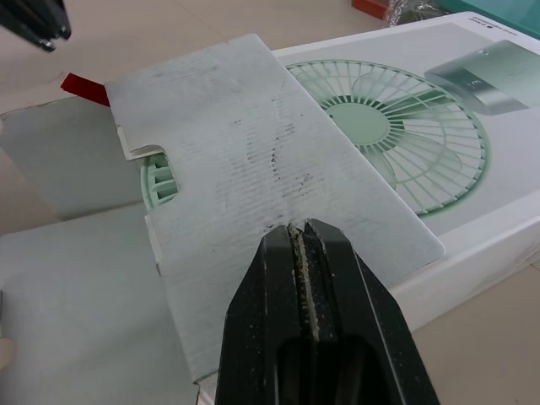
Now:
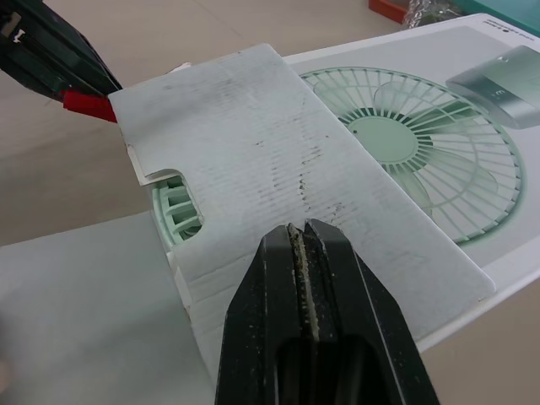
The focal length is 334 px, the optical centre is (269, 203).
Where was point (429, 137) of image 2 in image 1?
[401, 121]
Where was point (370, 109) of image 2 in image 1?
[348, 96]
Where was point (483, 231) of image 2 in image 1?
[442, 205]
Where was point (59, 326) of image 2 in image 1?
[54, 298]
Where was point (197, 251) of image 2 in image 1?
[171, 215]
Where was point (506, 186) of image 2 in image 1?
[470, 166]
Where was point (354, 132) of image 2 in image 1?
[330, 116]
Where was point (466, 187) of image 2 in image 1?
[431, 166]
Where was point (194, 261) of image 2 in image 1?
[167, 224]
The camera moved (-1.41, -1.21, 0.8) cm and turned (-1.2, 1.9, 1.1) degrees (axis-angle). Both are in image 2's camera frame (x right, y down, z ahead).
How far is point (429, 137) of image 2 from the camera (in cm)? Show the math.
Same point in image 1: (401, 121)
Lens distortion: small
Without the rotation = (401, 121) rotated by (1.2, -1.9, -1.1) degrees = (387, 112)
Parallax in x = 387 - 429 = -42 px
Pixels from centre = 387 - 269 = 118 px
Depth = (focal length * move right - pixels from centre * move ahead) / parallax = (334 * (-1.41) - 118 * 0.8) / (-42) = (-470.94 - 94.4) / (-42) = -565.34 / (-42) = 13.5 cm
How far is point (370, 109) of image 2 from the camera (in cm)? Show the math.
Same point in image 1: (348, 96)
Lens distortion: small
Without the rotation = (348, 96) rotated by (1.2, -1.9, -1.1) degrees = (335, 88)
Parallax in x = 335 - 370 = -35 px
Pixels from centre = 335 - 269 = 66 px
Depth = (focal length * move right - pixels from centre * move ahead) / parallax = (334 * (-1.41) - 66 * 0.8) / (-35) = (-470.94 - 52.8) / (-35) = -523.74 / (-35) = 15.0 cm
